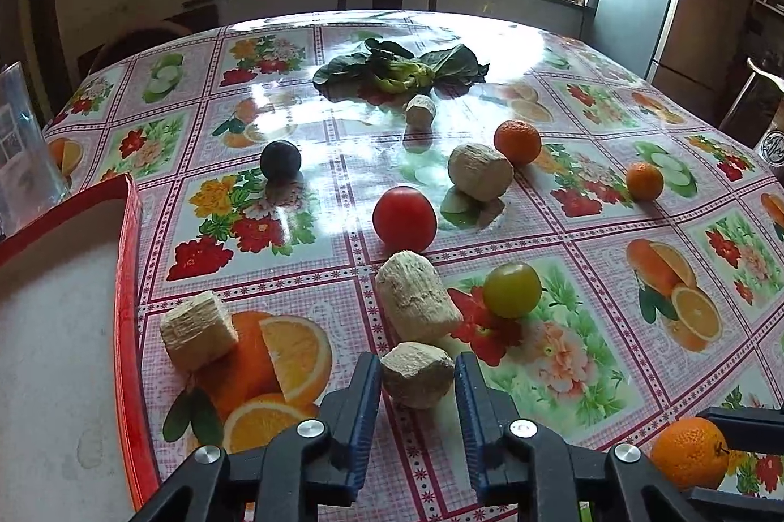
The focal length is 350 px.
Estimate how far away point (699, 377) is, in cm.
14.5
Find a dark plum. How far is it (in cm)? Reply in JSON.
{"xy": [280, 159], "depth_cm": 19.9}
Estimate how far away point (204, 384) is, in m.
0.12
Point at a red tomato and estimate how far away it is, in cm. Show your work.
Location: (405, 225)
Edge pixels: (372, 219), (437, 219)
Span in pixels = 437 - 372 = 65 px
Physical span ≈ 3.2 cm
Distance = focal length × physical span / span in pixels = 350 × 3.2 / 65 = 17.2 cm
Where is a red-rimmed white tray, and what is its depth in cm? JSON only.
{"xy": [131, 309], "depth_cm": 12.9}
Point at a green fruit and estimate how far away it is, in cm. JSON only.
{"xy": [512, 289], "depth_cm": 14.9}
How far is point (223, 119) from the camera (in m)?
0.26
